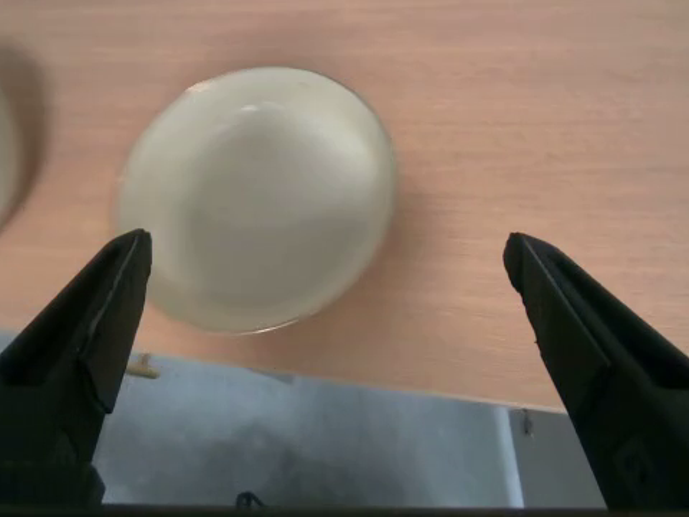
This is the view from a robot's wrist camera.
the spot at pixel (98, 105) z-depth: 29 centimeters
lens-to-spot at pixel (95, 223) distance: 26 centimeters
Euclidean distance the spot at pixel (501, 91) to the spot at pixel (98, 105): 25 centimeters
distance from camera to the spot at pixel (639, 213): 24 centimeters
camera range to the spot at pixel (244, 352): 22 centimeters
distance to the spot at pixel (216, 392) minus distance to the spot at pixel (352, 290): 74 centimeters
